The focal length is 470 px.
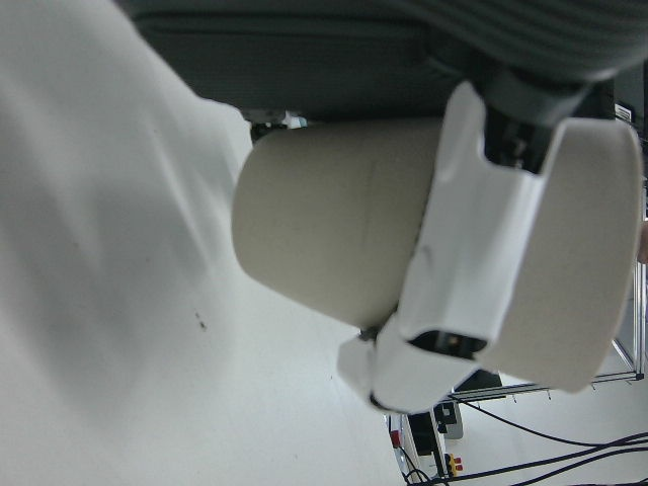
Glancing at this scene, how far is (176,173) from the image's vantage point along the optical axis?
224 mm

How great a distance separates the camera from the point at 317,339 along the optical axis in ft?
1.30

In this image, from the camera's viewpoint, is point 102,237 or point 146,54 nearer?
point 102,237

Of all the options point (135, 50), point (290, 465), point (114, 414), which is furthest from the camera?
point (290, 465)

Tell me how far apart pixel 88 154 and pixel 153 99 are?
0.06 meters

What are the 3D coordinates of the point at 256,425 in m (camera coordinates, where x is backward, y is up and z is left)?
(-0.255, -0.101, 0.038)

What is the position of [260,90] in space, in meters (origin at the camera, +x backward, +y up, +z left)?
(-0.096, 0.031, 0.013)

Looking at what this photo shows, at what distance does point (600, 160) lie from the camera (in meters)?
0.09

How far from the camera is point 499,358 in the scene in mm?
97

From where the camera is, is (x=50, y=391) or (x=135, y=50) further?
(x=135, y=50)

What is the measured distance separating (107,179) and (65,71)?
39 millimetres

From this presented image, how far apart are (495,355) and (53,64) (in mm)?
164

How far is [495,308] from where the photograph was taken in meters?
0.08

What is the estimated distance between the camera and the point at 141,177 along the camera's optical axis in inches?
7.67

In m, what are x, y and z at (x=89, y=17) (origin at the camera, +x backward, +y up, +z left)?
(-0.181, 0.087, 0.092)

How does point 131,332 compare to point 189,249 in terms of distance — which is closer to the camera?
point 131,332

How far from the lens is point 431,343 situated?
0.09 m

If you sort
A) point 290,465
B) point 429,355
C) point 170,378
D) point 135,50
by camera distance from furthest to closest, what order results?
point 290,465 > point 135,50 > point 170,378 > point 429,355

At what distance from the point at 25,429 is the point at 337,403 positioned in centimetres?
33.0

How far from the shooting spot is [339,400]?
0.43 meters

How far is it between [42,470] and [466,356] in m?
0.12

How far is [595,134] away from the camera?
96 millimetres

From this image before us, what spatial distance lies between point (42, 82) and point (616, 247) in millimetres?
168
